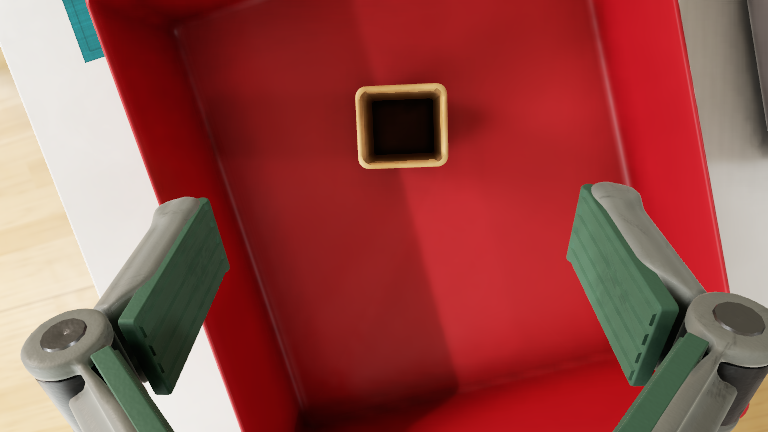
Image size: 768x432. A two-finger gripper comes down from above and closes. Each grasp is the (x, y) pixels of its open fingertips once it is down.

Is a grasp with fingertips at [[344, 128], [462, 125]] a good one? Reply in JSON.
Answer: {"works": true}

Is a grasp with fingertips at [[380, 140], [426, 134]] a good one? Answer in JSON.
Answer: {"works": false, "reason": "too_narrow"}

